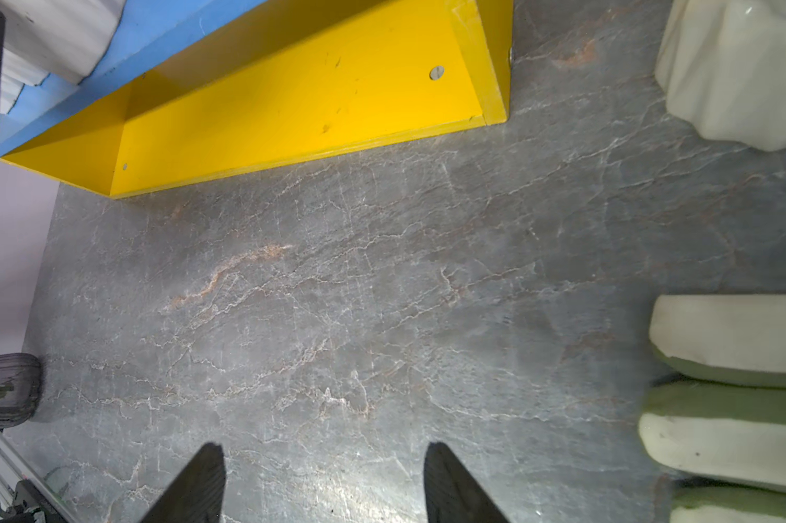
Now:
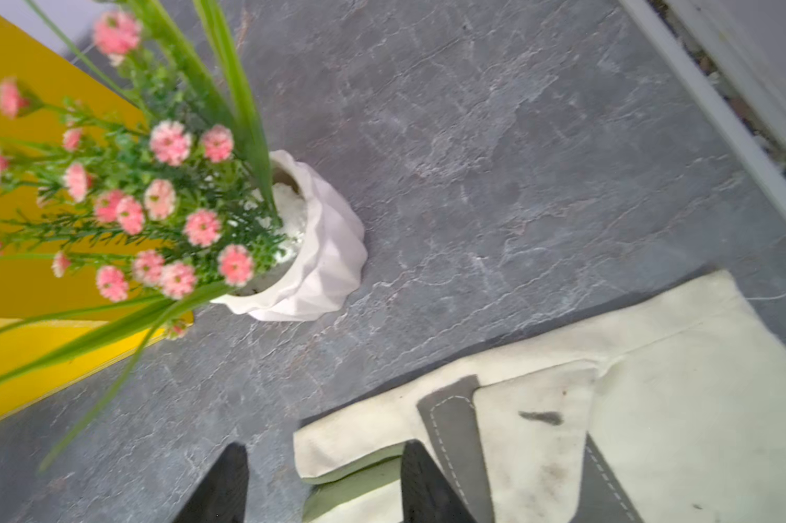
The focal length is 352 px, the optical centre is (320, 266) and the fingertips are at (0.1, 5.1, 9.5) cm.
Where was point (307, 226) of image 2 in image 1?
out of view
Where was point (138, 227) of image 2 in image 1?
out of view
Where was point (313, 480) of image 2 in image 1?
[696, 368]
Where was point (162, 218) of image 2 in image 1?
out of view
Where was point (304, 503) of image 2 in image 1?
[642, 390]
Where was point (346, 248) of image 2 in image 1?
out of view
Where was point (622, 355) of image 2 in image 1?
out of view
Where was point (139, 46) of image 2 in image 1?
out of view
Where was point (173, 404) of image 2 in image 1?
[442, 211]
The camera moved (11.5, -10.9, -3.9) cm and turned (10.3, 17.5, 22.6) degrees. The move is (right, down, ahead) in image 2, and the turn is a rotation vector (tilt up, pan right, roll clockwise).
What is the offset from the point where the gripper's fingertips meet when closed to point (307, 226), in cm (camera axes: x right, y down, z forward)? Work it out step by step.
Match in image 1: out of view, so can't triangulate
Depth ≈ 16.8 cm
Right of the camera = (x − centre x) × depth / focal length = (307 − 320) × 16.8 / 352 = -0.6 cm
Down from the camera = (y − centre y) × depth / focal length = (226 − 266) × 16.8 / 352 = -1.9 cm
From the fingertips = (right, down, depth) − fingertips = (-0.6, -1.9, 16.8) − (0.1, 5.1, 9.5) = (-0.7, -7.0, 7.3) cm
Between the fingers? no
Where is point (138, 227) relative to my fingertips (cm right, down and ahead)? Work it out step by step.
Match in image 1: out of view, so can't triangulate
Depth ≈ 10.3 cm
Right of the camera = (x − centre x) × depth / focal length = (138 − 320) × 10.3 / 352 = -5.3 cm
Down from the camera = (y − centre y) × depth / focal length = (227 − 266) × 10.3 / 352 = -1.1 cm
From the fingertips = (right, down, depth) − fingertips = (-5.3, -1.1, 10.3) − (0.1, 5.1, 9.5) = (-5.4, -6.2, 0.8) cm
Between the fingers? no
